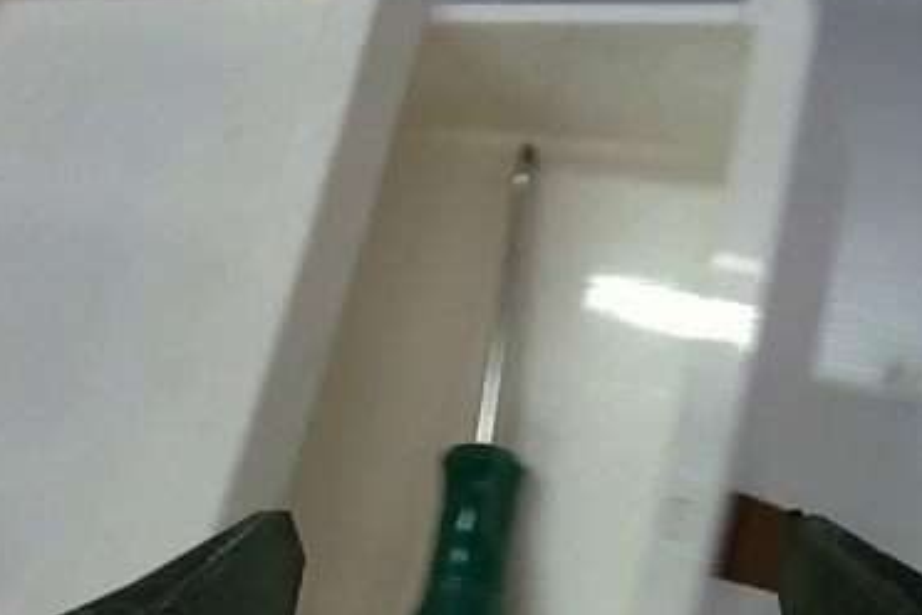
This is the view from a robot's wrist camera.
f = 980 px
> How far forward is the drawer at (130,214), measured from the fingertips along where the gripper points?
Approximately 5.3 inches.
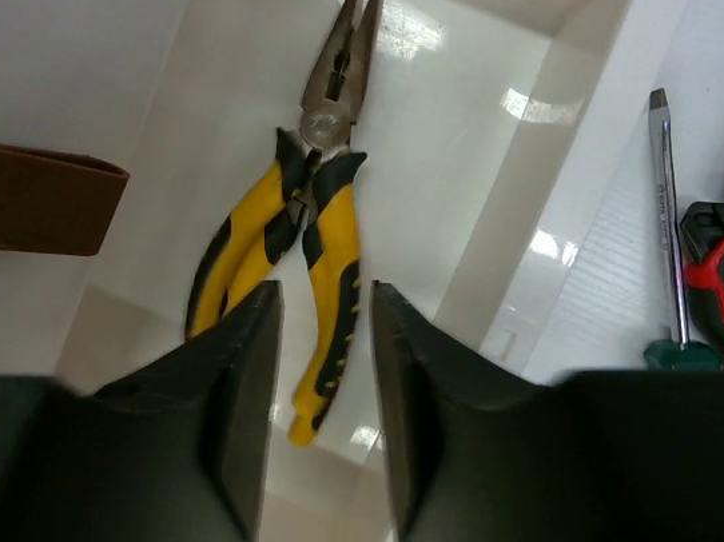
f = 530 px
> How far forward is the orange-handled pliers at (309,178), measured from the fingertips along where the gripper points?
Approximately 2.4 inches.
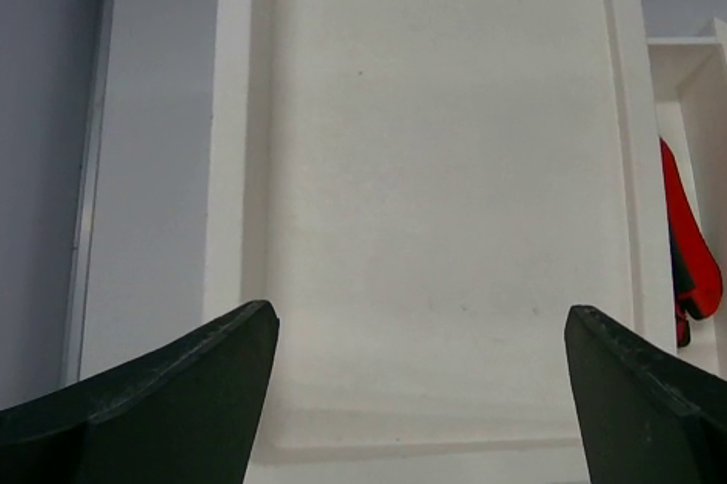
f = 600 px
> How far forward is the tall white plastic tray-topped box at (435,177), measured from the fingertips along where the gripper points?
Approximately 4.6 inches.
